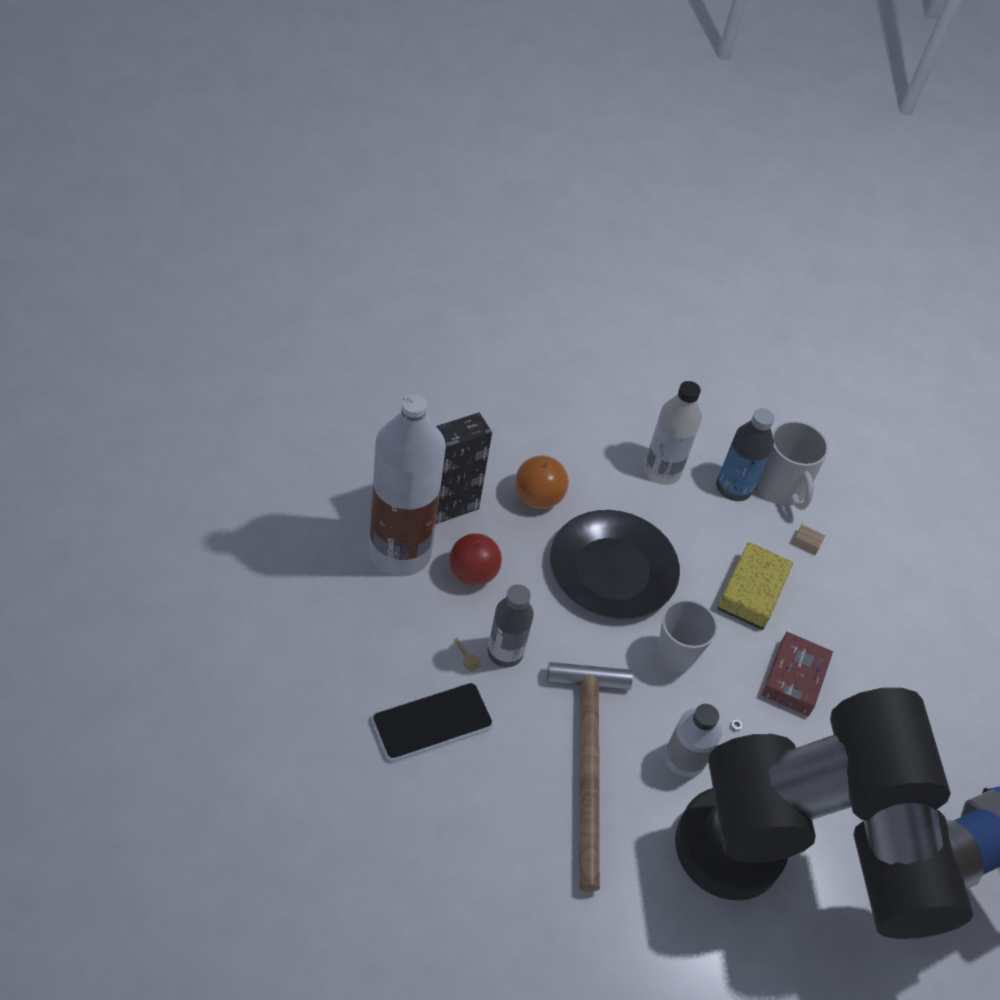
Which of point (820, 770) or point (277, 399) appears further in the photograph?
point (277, 399)

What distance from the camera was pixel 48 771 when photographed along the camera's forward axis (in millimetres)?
1565

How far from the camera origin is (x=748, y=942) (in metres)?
1.54

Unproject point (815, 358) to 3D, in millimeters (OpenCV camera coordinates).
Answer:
(520, -233, 2146)

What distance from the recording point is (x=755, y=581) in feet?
5.95

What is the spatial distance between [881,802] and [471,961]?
495 mm

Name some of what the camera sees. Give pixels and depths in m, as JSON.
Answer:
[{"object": "box", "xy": [797, 673], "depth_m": 1.739}, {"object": "block", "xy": [808, 539], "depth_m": 1.891}]

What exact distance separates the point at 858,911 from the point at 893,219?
1331 mm

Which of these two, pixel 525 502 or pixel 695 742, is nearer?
pixel 695 742

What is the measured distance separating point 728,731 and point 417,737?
1.340ft

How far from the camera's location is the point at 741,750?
1.48 m

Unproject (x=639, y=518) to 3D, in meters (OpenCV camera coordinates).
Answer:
(0.201, 0.027, 1.879)

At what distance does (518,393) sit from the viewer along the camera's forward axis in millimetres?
2023

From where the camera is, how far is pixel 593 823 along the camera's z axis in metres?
1.58

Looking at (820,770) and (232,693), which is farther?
(232,693)

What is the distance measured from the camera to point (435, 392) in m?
2.00

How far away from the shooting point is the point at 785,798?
4.718 ft

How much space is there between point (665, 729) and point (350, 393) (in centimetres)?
70.1
